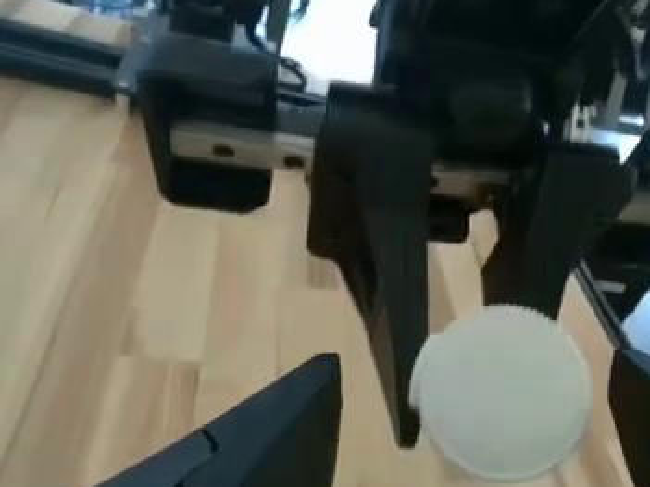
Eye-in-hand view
**Looking at this photo, what's the depth of point (315, 204)? Round it.**
Roughly 18 centimetres.

**Which one is closer up, the white cap seen at (499, 393) or point (43, 208)?**
The white cap seen at (499, 393).

**Tell me how far into the scene point (252, 382) sits, measured from the camera. Round it.**
Roughly 35 centimetres.

**Which object lies further away from the lens, point (30, 189) or point (437, 13)?**
Point (30, 189).

**Quick one: depth of point (71, 234)? Round it.**
Roughly 42 centimetres.

